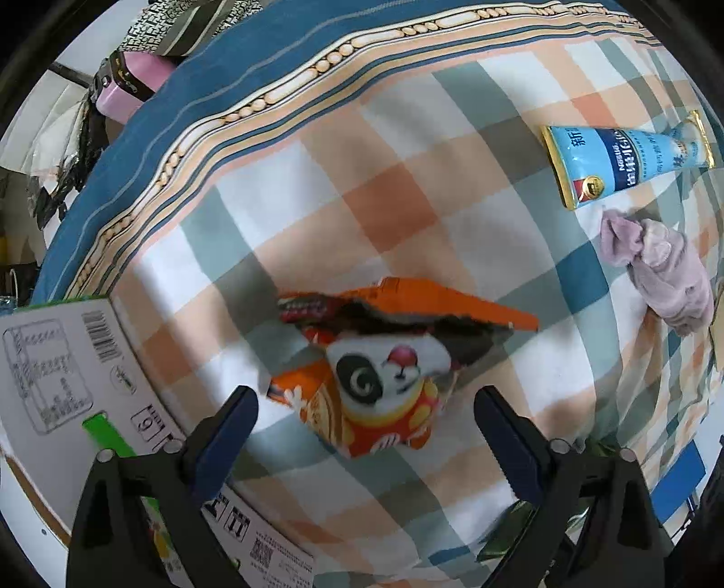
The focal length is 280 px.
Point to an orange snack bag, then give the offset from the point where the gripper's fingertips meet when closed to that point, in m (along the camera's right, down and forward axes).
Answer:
(385, 362), offset (0.006, -0.020, -0.055)

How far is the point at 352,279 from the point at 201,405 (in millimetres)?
106

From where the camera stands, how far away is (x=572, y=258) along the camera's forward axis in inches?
4.18

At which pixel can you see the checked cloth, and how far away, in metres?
[407, 149], 0.102 metres

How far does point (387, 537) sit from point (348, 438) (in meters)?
0.12

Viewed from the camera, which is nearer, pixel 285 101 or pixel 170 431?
pixel 285 101

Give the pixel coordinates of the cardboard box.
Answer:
[67, 362]

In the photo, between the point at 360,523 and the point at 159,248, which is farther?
the point at 360,523

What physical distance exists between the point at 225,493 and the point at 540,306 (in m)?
0.21

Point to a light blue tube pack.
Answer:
(630, 159)

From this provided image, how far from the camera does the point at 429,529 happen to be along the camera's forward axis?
5.12 inches

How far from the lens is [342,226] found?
10.8 cm

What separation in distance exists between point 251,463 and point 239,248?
0.12 metres

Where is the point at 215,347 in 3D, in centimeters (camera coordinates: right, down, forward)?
(-7.1, 1.9, 11.8)

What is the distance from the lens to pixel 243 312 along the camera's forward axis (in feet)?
0.38

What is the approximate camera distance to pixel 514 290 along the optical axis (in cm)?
11.1

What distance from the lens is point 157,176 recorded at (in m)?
0.11

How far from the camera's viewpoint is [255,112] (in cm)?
10.0

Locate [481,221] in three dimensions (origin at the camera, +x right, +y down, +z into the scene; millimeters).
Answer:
(49, -36, 106)

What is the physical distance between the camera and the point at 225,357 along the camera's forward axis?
11.9 cm

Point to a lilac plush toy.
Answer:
(661, 267)
